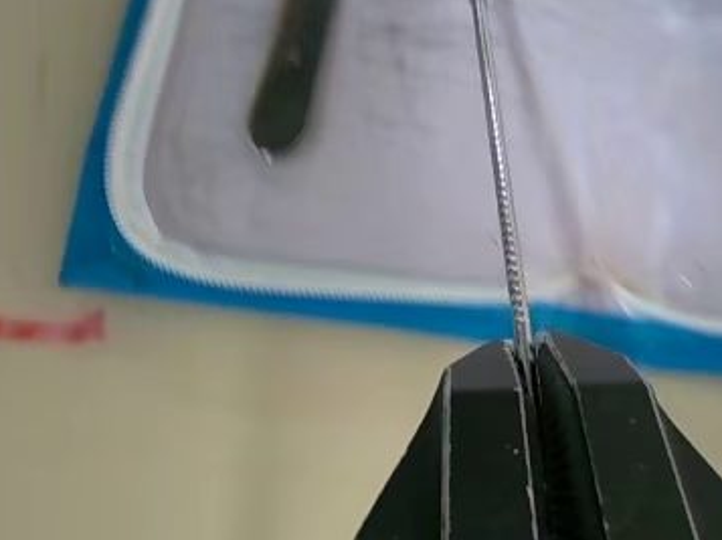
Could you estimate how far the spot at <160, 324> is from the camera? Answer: 150 millimetres
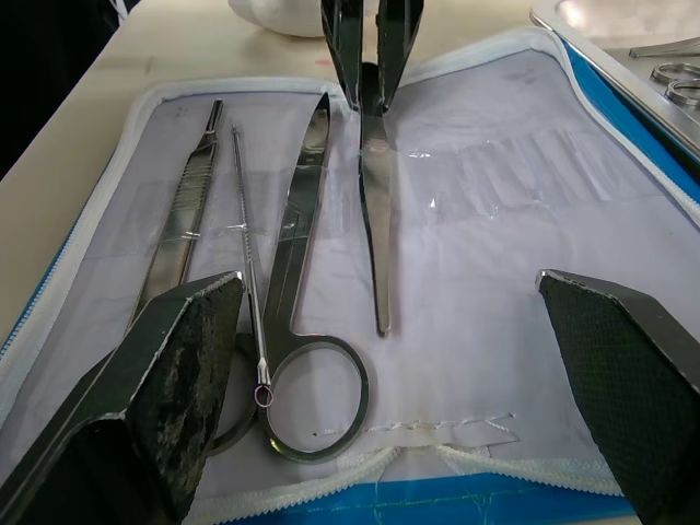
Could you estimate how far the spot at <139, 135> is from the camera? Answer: 170 millimetres
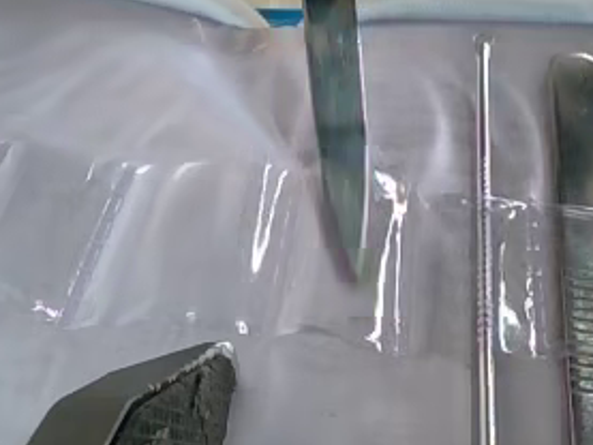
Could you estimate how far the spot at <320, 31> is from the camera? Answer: 143 millimetres
